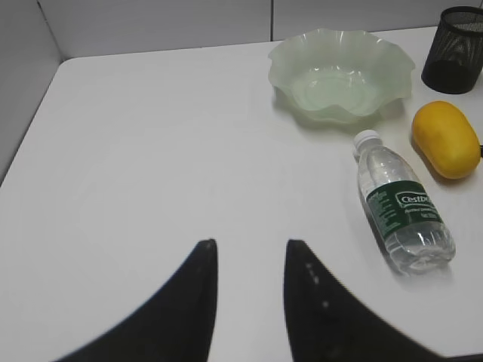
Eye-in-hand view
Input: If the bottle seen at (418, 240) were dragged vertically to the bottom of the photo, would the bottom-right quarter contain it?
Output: Yes
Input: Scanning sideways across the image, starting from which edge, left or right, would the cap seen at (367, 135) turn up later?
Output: Left
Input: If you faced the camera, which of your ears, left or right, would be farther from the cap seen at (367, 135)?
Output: Right
